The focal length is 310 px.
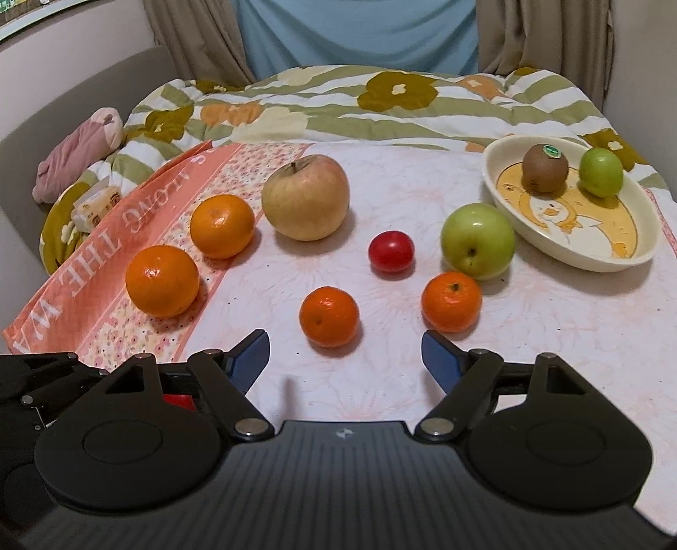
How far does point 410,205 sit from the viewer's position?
0.284 metres

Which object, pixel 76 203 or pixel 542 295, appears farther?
pixel 76 203

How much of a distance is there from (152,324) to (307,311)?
14.6 cm

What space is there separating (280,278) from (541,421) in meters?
0.215

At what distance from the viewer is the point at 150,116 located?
98.1 cm

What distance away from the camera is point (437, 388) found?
16.9 cm

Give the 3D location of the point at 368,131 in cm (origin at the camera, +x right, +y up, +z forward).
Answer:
(6.9, 33.4, 77.2)

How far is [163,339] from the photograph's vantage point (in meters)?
0.217

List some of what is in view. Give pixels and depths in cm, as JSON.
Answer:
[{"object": "small mandarin", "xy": [329, 316], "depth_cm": 18.2}]

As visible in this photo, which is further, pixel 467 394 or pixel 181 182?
pixel 181 182

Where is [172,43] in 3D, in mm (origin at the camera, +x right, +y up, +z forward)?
(-885, 1130, 1177)

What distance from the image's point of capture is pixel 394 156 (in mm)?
346

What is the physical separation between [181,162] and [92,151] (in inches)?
27.97

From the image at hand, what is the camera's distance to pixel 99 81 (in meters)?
0.843

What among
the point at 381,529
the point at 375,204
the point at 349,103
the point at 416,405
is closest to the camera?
the point at 381,529

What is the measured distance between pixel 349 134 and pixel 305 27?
0.937m

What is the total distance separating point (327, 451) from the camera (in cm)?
5.1

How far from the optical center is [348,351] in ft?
0.639
